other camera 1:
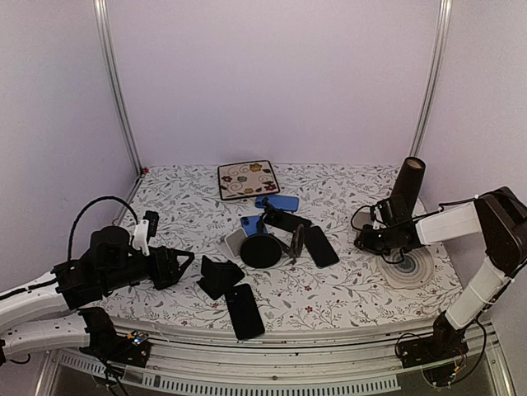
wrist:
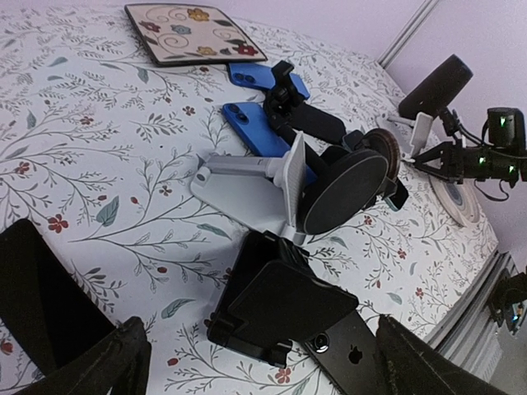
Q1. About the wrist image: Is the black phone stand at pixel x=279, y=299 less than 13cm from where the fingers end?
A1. yes

